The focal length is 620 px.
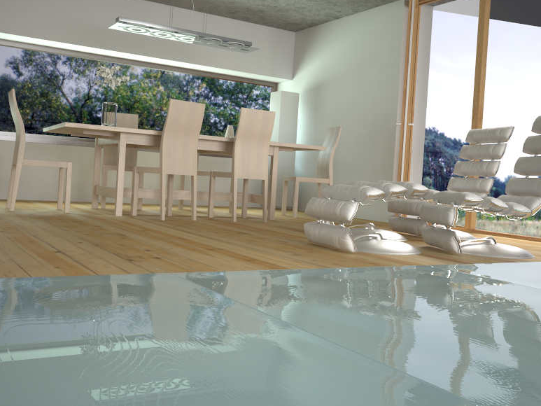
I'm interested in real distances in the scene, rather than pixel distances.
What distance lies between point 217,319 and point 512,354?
79cm

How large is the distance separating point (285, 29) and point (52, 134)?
11.0 ft

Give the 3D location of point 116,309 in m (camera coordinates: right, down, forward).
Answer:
(-0.44, 0.31, 1.81)

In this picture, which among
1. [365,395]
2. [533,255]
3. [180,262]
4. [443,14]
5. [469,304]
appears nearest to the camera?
[365,395]

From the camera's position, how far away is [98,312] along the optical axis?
5.78 feet

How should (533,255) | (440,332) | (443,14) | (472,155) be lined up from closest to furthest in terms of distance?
(440,332) < (533,255) < (472,155) < (443,14)

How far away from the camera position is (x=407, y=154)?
6721mm

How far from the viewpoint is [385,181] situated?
3998 millimetres

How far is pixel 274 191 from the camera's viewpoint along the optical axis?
6069 millimetres

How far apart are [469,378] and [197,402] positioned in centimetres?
61

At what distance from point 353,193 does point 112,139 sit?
2.76 metres

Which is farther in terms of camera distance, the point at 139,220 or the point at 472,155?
the point at 472,155

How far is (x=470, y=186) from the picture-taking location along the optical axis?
17.3ft

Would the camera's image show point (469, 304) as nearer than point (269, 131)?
Yes

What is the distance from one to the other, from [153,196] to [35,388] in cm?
492

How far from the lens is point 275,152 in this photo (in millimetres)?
6046

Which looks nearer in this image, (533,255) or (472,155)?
(533,255)

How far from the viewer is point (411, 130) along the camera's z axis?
679 cm

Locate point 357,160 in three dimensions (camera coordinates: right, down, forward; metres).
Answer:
(1.03, -0.50, 7.30)

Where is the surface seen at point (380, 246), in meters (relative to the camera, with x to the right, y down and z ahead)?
(0.66, 0.26, 3.72)

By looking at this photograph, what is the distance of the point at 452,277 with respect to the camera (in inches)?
112

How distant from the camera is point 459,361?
1471 mm

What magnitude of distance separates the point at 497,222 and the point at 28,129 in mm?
5282
